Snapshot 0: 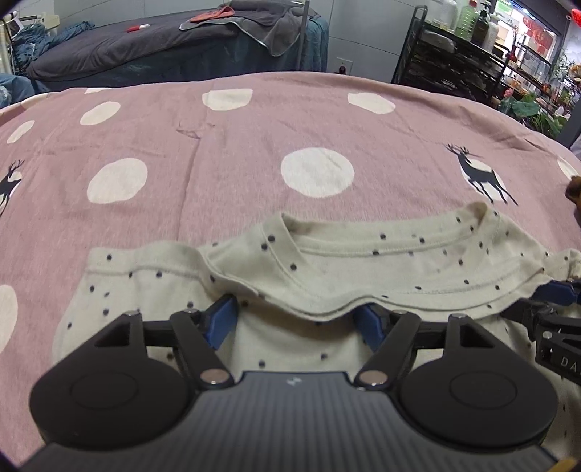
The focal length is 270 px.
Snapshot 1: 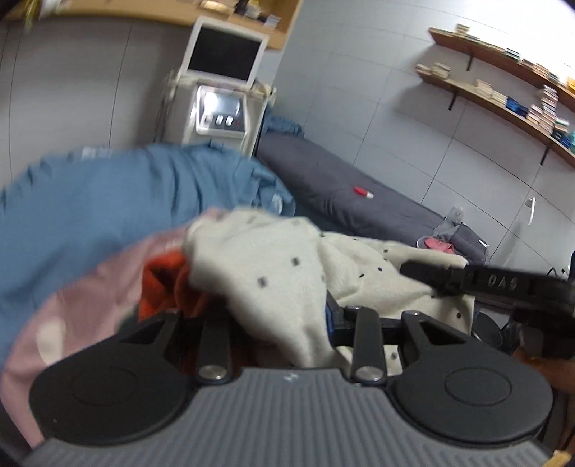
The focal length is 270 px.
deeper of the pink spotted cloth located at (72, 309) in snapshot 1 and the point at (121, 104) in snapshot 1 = point at (121, 104) in snapshot 1
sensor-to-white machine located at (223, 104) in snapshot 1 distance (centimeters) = 101.4
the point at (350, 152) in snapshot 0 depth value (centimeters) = 26.4
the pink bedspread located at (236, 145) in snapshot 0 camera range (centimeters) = 26.1
